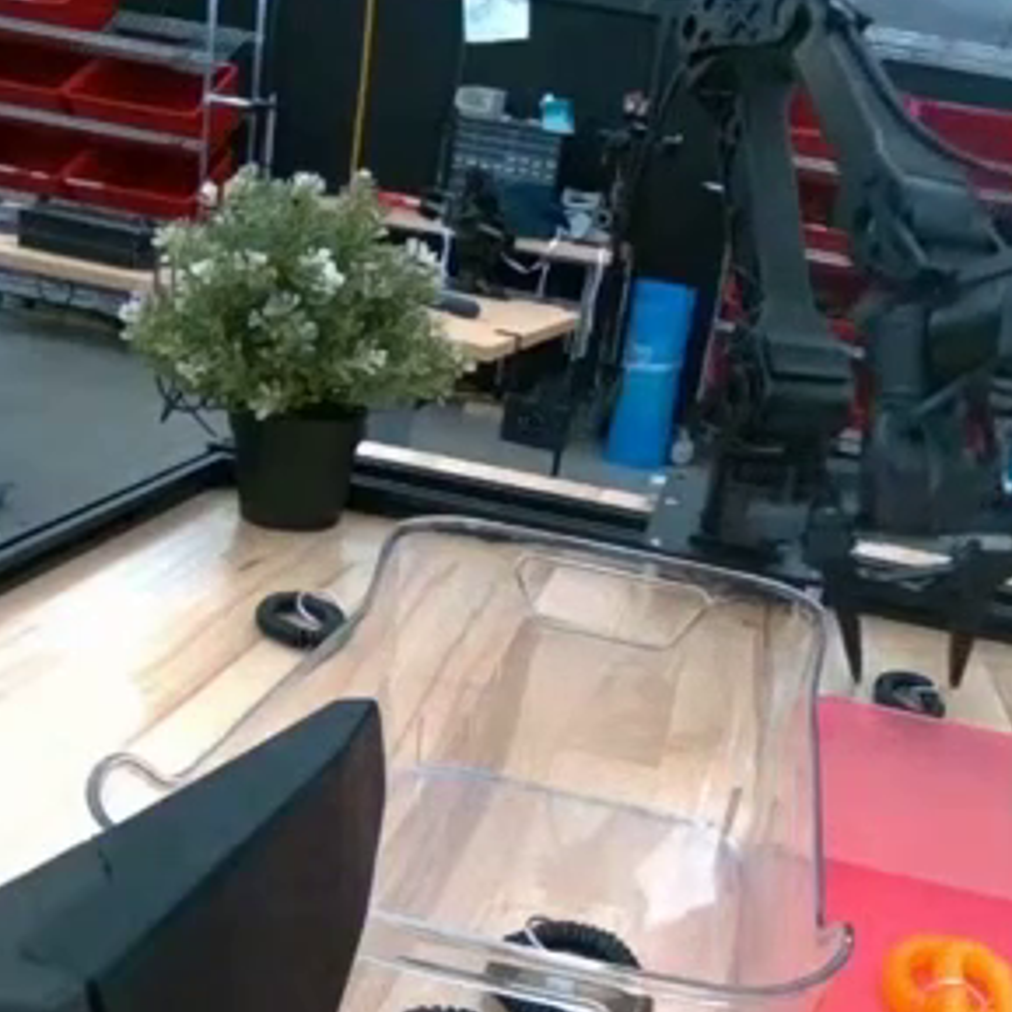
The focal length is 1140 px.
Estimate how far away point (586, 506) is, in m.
0.856
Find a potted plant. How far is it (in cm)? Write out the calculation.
Position in the image: (288, 337)
Opposite edges: (198, 406), (430, 254)
Apparent size = sqrt((430 - 198)**2 + (406 - 254)**2) = 277 px
Real size ~ 17.6 cm
Depth = focal length * real size / apparent size = 1140 * 17.6 / 277 = 72.4 cm
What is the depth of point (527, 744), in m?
0.532
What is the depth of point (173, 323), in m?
0.672
